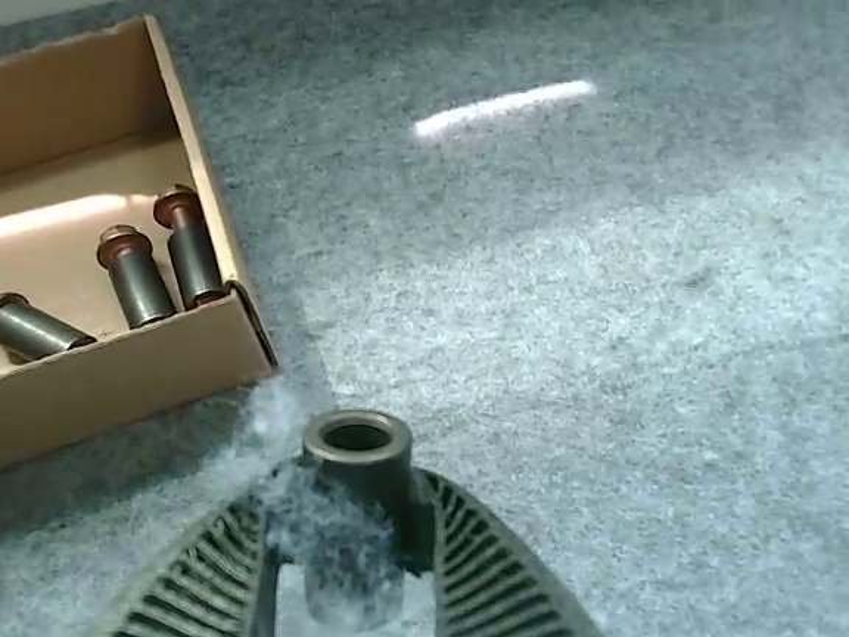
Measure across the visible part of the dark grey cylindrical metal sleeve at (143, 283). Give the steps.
Real size ~ 1.6 cm
Edge pixels: (117, 295), (159, 277)
Apparent size = sqrt((159 - 117)**2 + (295 - 277)**2) = 46 px
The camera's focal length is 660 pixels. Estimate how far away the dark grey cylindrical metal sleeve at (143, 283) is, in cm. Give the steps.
Distance = focal length * real size / apparent size = 660 * 1.6 / 46 = 23.0 cm
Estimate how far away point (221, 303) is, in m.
0.197
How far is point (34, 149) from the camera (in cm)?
29.7
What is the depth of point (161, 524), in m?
0.214
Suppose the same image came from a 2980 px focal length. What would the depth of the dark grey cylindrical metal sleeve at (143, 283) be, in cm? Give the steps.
Distance = focal length * real size / apparent size = 2980 * 1.6 / 46 = 103.7 cm
